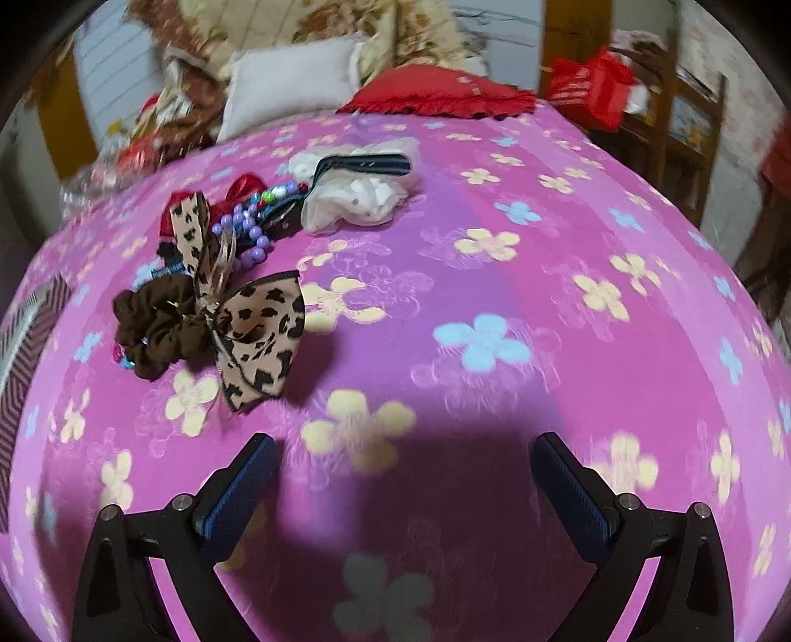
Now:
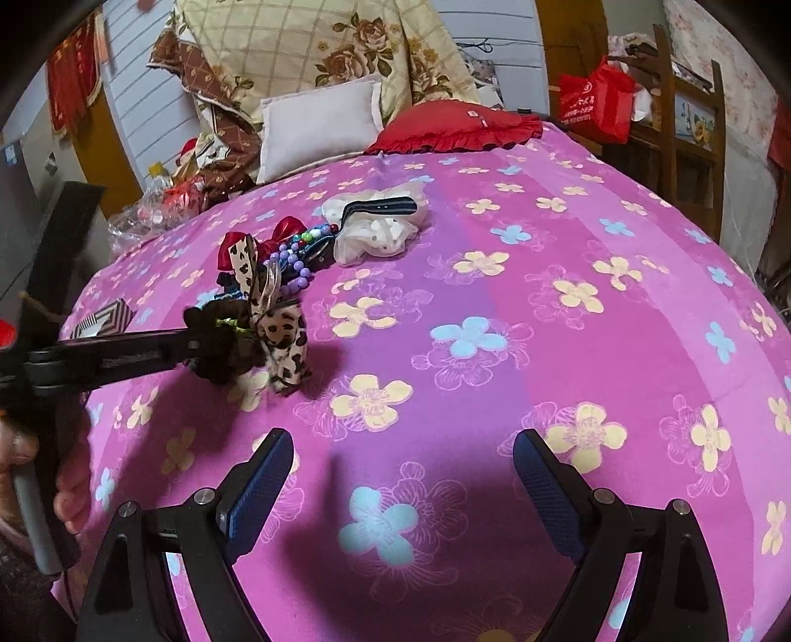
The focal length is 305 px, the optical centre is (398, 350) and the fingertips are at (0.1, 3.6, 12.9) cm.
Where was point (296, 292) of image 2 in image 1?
[250, 268]
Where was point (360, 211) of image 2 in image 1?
[338, 167]
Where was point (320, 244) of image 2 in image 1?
[284, 206]
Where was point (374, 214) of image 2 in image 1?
[356, 172]
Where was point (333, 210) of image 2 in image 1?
[303, 166]
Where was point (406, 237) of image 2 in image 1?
[394, 203]
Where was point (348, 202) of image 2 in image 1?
[323, 156]
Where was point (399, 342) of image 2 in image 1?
[392, 345]
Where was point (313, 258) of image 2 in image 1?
[275, 223]
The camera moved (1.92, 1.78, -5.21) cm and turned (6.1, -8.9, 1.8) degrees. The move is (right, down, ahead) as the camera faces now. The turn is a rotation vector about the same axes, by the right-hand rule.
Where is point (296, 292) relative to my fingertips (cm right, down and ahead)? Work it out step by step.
Match in image 1: (250, 268)
Lens distortion: too large to triangulate
Estimated depth ≈ 25.8 cm
Right of the camera ≈ -9.1 cm
Down from the camera ≈ -5.1 cm
From the fingertips = (right, down, depth) - fingertips = (-9.1, -5.1, 25.8) - (0.1, 3.6, 12.9) = (-9.2, -8.7, 12.9) cm
Would the fingertips close on that exact spot? no
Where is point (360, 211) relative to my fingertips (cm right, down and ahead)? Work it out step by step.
Match in image 1: (338, 167)
Lens distortion: too large to triangulate
Estimated depth ≈ 26.3 cm
Right of the camera ≈ -3.5 cm
Down from the camera ≈ -13.1 cm
From the fingertips = (right, down, depth) - fingertips = (-3.5, -13.1, 26.3) - (0.1, 3.6, 12.9) = (-3.6, -16.7, 13.4) cm
Would the fingertips close on that exact spot? no
